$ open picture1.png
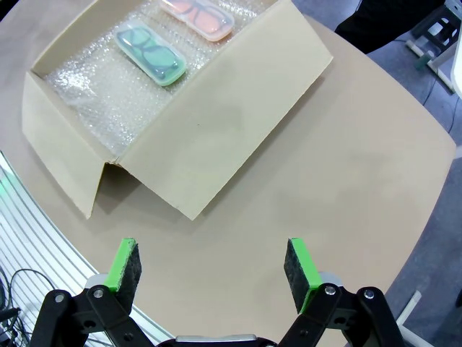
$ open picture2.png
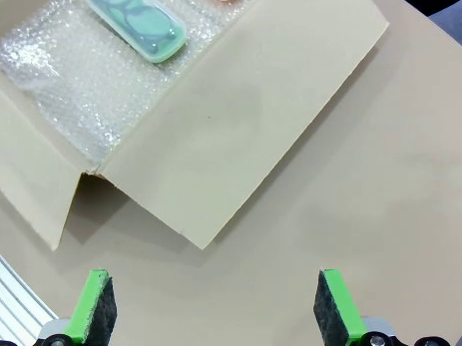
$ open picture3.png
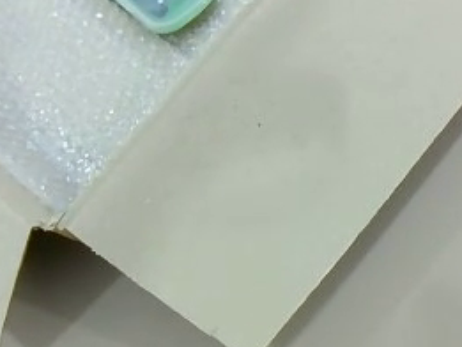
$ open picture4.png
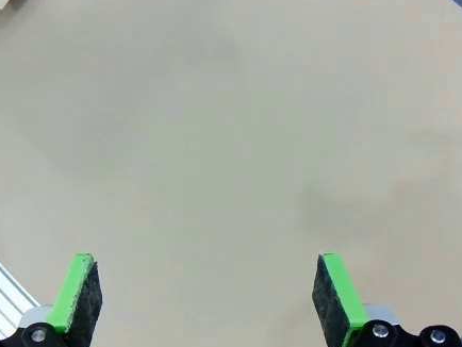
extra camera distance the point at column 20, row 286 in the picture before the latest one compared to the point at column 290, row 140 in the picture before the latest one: 6.5cm
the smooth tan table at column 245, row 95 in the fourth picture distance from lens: 39.5cm
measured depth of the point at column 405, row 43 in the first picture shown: 136.8cm
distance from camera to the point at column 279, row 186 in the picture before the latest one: 33.9cm
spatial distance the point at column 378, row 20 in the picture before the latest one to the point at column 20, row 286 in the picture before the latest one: 27.7cm
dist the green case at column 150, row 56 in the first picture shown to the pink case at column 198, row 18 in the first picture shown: 10.8cm
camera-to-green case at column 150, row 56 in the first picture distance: 38.5cm
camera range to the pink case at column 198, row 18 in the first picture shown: 39.4cm
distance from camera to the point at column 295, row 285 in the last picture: 37.5cm
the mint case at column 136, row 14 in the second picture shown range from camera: 39.9cm
